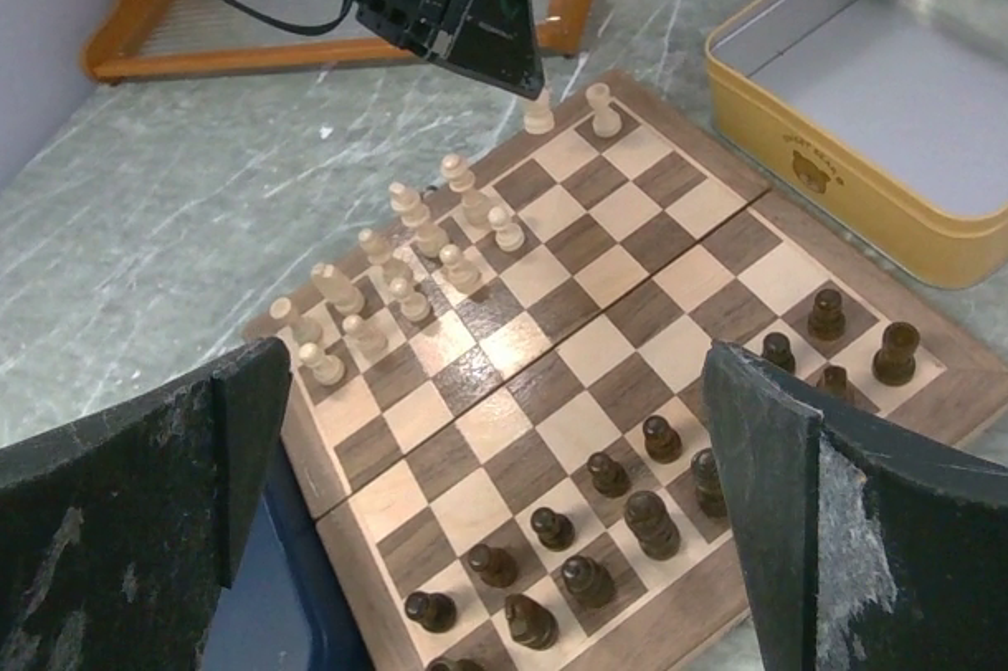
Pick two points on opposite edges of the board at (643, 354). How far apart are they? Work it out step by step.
Physical size: about 28.7 cm
Edges: (344, 590), (814, 220)
Size in pixels = sqrt((814 - 344)^2 + (590 - 220)^2) = 598 px
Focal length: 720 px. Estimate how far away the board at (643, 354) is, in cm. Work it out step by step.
Depth = focal length * physical size / size in pixels = 720 * 28.7 / 598 = 34.6 cm
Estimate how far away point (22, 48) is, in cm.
66.5
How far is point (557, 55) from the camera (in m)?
0.523
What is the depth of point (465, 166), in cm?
39.4
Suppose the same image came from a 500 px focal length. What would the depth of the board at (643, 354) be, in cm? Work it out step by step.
Depth = focal length * physical size / size in pixels = 500 * 28.7 / 598 = 24.0 cm
